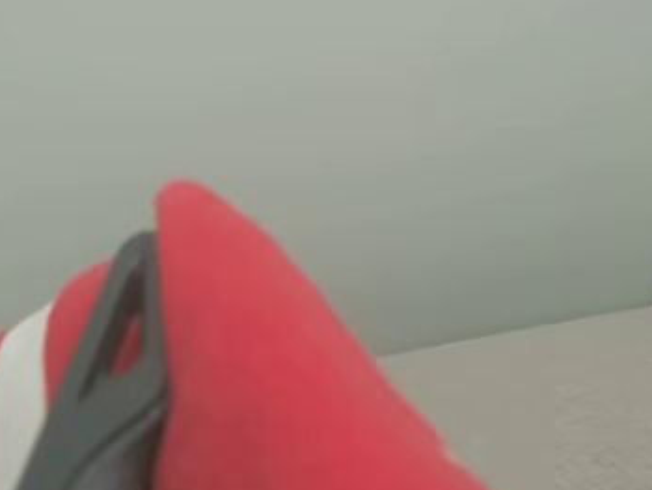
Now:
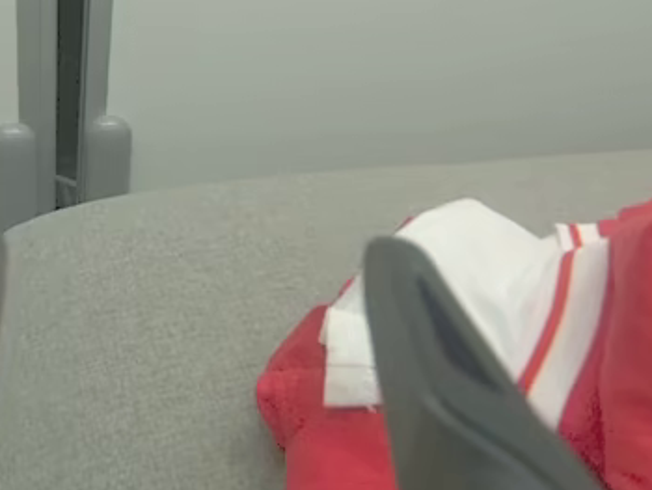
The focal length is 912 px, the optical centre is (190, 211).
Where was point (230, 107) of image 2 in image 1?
[11, 309]
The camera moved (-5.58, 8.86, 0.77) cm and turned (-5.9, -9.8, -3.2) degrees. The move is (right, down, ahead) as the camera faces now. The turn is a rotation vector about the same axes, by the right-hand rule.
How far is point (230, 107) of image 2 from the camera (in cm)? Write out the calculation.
Same point in image 1: (11, 309)
Lens distortion: small
Without the rotation = (11, 309) rotated by (5.9, 9.8, 3.2) degrees = (167, 208)
Shift in y = 208 - 107 = 101 px
Pixels from centre = 208 - 211 = -3 px
Depth = (focal length × move down - pixels from centre × move ahead) / shift = (912 × 8.86 - (-3) × 0.77) / 101 = (8080.32 - (-2.31)) / 101 = 8082.63 / 101 = 80.0 cm
